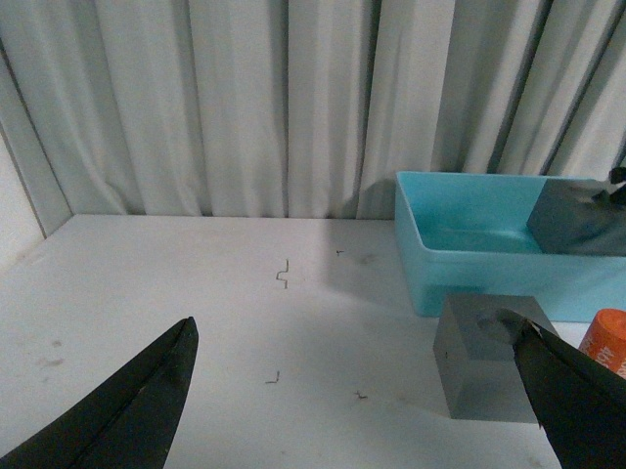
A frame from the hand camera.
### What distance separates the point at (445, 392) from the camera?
0.382 m

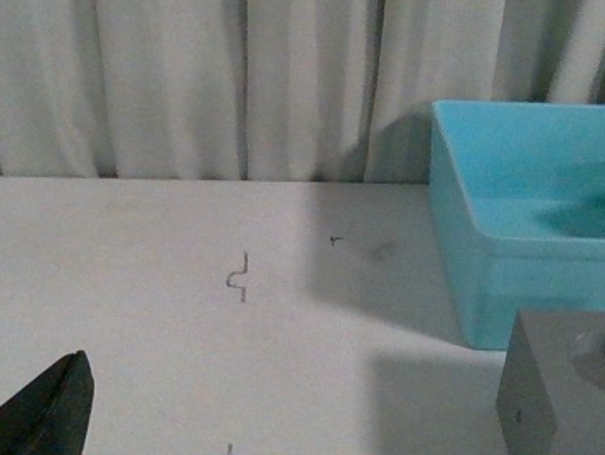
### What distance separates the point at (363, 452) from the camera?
0.409 m

